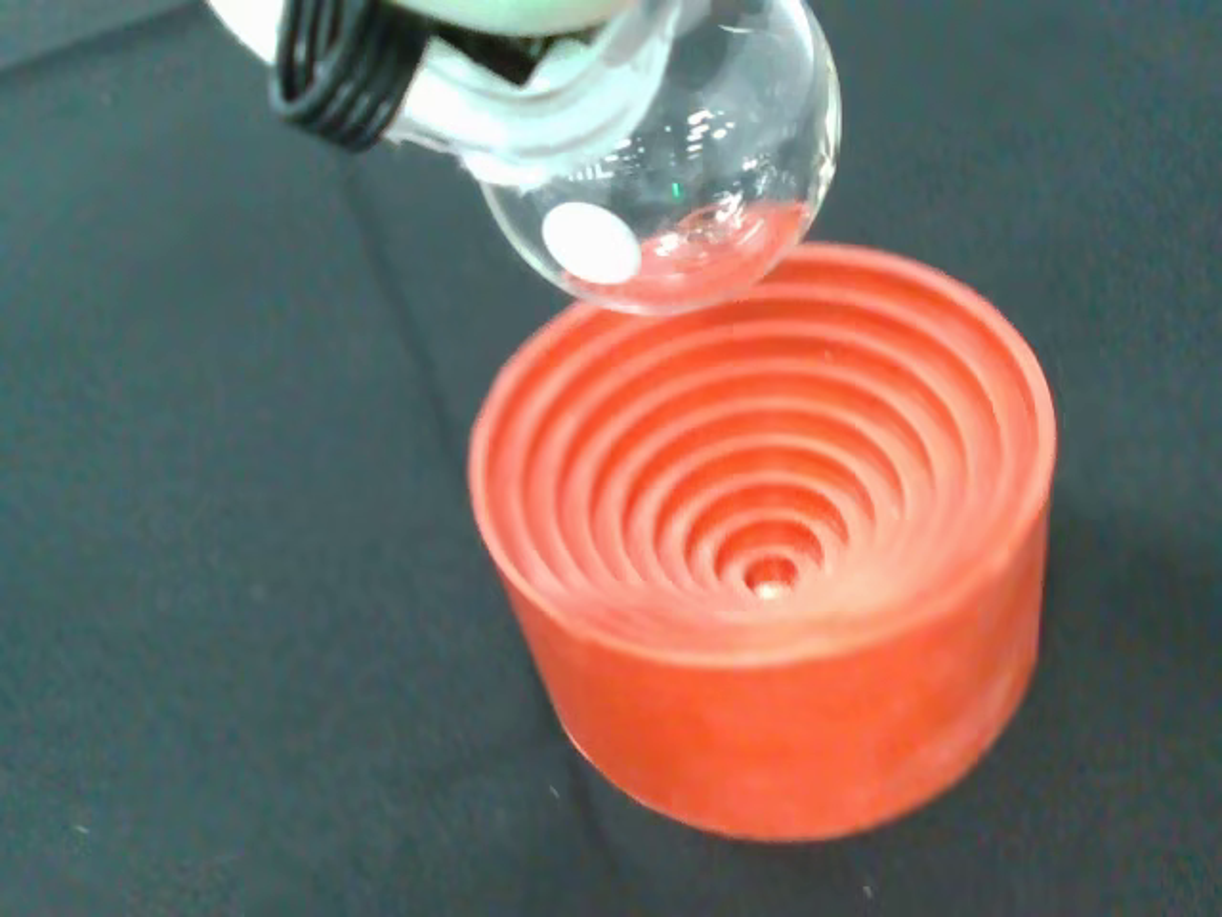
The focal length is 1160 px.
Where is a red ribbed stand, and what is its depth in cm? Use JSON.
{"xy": [760, 511], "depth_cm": 22.2}
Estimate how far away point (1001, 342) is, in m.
0.19
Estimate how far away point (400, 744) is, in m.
0.22
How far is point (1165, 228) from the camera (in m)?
0.28
